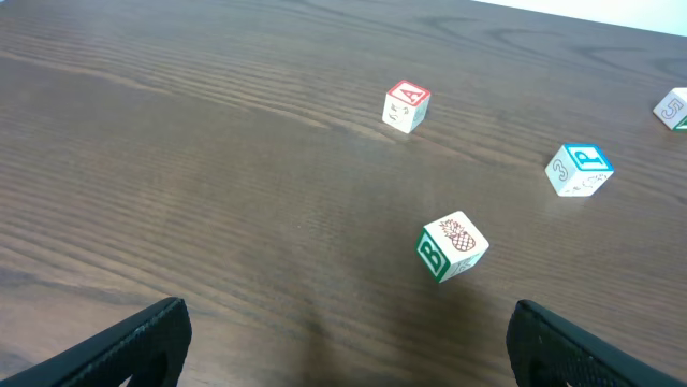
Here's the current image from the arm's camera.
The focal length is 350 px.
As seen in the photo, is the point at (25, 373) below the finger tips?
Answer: yes
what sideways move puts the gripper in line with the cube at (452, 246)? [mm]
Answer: right: 64 mm
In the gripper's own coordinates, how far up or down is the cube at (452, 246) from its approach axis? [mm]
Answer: down: 48 mm
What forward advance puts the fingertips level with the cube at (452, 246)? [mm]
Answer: approx. 104 mm
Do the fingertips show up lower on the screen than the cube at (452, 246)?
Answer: yes
